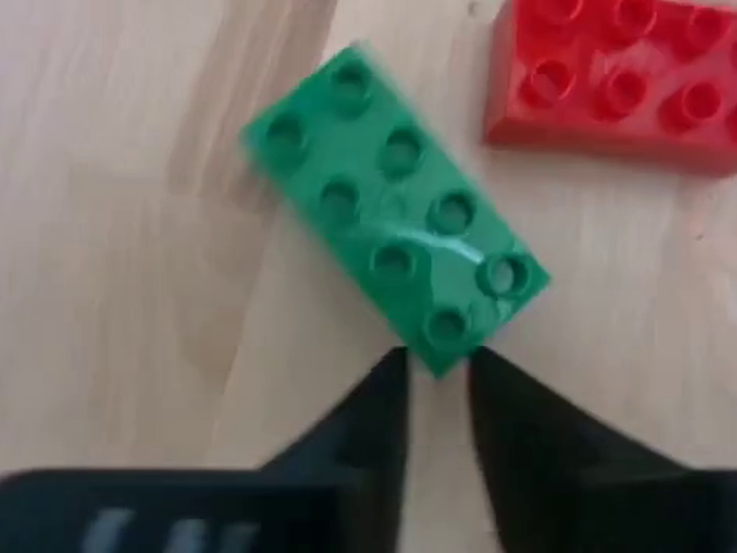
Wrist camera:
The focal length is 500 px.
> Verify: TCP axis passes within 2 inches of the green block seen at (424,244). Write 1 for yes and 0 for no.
1
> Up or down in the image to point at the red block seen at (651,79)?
I'd say up.
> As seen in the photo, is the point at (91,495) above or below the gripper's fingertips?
The point at (91,495) appears below the gripper's fingertips in the photo.
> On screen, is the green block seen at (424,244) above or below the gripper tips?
The green block seen at (424,244) appears above the gripper tips in the 2D image.
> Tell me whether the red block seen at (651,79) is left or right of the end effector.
Right, judging by the image.
